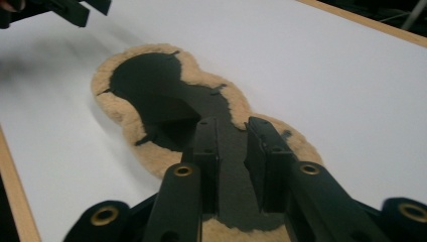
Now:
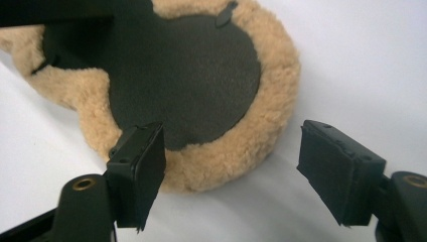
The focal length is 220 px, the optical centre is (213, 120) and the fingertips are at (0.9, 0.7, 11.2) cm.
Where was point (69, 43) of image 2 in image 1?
[167, 128]
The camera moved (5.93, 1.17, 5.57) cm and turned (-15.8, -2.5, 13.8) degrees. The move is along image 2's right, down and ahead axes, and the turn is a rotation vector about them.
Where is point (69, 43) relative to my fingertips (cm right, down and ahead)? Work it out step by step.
In image 1: (167, 128)
Lens distortion: small
Without the rotation = (167, 128) rotated by (15.8, 2.5, -13.8) degrees = (172, 77)
Shift in x = 172 - 69 = 103 px
Pixels from centre = 172 - 213 = -41 px
Depth = (focal length × move right - pixels from centre × move ahead) / shift = (220 × 5.93 - (-41) × 5.57) / 103 = (1304.6 - (-228.37)) / 103 = 1532.97 / 103 = 14.9 cm
Right of the camera = (x - centre x) × depth / focal length = (69 - 213) × 14.9 / 220 = -9.8 cm
Down from the camera = (y - centre y) × depth / focal length = (43 - 120) × 14.9 / 220 = -5.2 cm
From the fingertips = (right, down, depth) - fingertips = (-9.8, -5.2, 14.9) - (0.9, 0.7, 11.2) = (-10.7, -5.9, 3.7) cm
Between the fingers? no
